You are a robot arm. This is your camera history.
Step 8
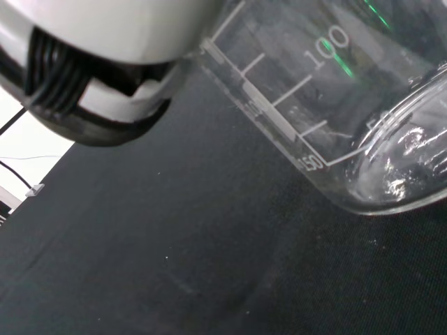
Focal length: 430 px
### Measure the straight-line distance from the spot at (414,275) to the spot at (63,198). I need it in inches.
The distance of the spot at (414,275) from the spot at (63,198) is about 14.7 inches.

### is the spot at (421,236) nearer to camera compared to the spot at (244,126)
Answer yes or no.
Yes.

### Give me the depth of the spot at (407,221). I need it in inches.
The spot at (407,221) appears at a camera distance of 4.9 inches.

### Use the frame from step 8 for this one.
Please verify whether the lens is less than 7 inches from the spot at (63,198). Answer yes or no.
No.

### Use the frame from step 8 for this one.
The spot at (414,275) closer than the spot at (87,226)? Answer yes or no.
Yes.

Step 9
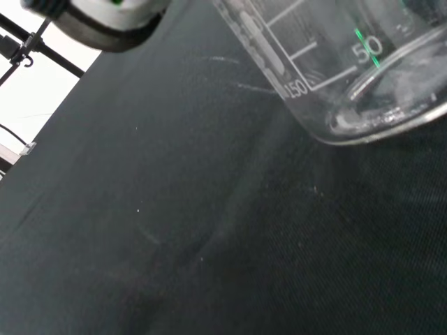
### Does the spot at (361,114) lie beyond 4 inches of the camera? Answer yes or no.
Yes.

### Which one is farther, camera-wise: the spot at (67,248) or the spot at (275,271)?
Of the spot at (67,248) and the spot at (275,271), the one with the larger depth is the spot at (67,248).

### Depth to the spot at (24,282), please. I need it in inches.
In this image, the depth of the spot at (24,282) is roughly 10.1 inches.

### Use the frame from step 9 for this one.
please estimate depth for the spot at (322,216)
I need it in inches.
By my estimate, the spot at (322,216) is 4.8 inches from the camera.

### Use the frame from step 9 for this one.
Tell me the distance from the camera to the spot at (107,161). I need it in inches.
The spot at (107,161) sits 11.5 inches from the camera.

